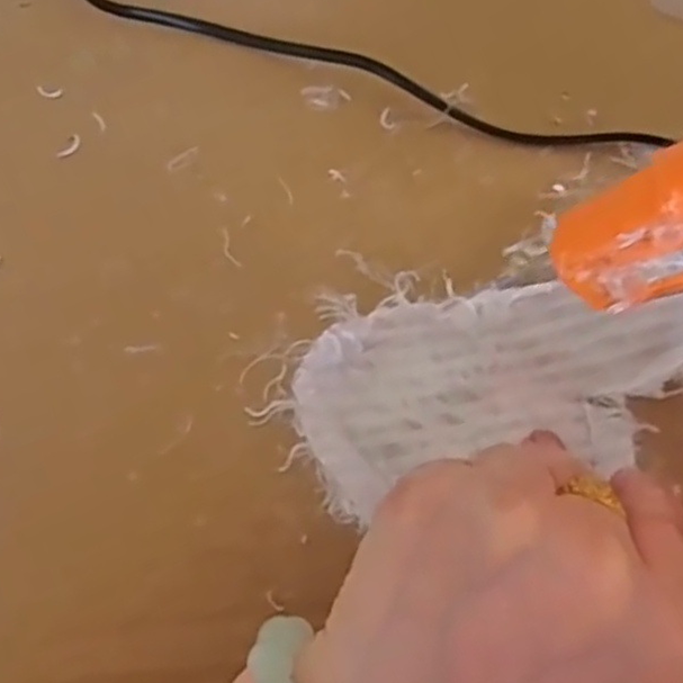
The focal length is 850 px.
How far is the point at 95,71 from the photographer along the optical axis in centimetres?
32.6

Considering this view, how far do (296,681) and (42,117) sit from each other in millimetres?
227

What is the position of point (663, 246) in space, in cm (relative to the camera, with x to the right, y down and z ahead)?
(8.0, -2.4, 21.2)

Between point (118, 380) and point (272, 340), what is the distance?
5.1cm

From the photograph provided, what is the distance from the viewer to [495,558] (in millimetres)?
182

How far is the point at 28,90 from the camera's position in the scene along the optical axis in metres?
0.32

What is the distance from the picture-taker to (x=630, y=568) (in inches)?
7.25

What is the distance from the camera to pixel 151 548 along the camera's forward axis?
0.828ft

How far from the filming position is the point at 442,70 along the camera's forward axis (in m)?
0.34

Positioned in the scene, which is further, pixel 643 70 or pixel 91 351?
pixel 643 70

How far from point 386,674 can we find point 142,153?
0.21m

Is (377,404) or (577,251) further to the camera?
(377,404)

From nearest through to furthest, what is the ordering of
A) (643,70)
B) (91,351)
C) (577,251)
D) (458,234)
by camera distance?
(577,251), (91,351), (458,234), (643,70)

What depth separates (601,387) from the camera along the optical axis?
0.28m

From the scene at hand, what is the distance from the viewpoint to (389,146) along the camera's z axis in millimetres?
320

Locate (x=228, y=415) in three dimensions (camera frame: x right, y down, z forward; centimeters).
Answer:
(-3.6, 2.3, 27.1)

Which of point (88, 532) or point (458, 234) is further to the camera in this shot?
point (458, 234)

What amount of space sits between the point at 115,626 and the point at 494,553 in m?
0.12

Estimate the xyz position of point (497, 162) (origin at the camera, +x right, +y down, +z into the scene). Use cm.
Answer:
(6.0, -6.9, 32.2)

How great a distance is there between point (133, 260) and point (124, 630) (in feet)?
0.39

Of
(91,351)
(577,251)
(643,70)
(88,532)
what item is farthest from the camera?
(643,70)

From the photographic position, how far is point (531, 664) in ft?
0.58

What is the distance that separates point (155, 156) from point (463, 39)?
13.5cm
